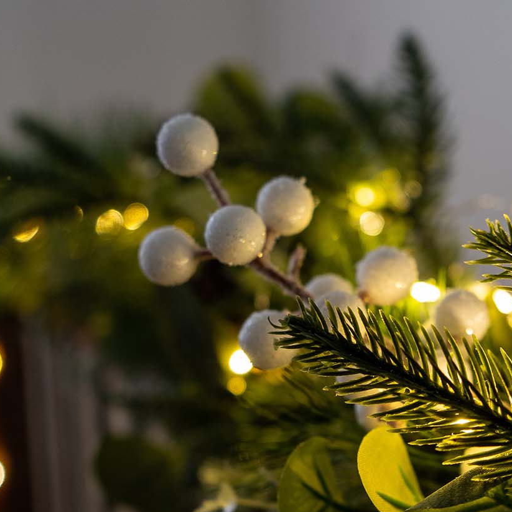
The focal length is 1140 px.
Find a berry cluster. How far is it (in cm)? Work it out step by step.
Position in the image: (262, 237)
Opposite edges: (160, 160), (481, 336)
Span in pixels = √((481 - 160)² + (336 - 160)²) = 366 px
Physical span ≈ 9.7 cm
Depth = focal length × physical span / span in pixels = 1140 × 9.7 / 366 = 30.2 cm
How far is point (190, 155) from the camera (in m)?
0.30
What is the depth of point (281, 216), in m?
0.30
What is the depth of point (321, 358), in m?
0.24
